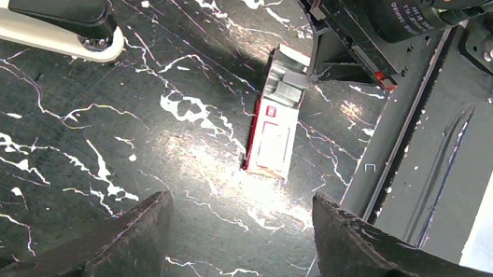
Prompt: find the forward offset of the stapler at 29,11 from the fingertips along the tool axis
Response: 14.8cm.

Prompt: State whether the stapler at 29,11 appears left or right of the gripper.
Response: Left.

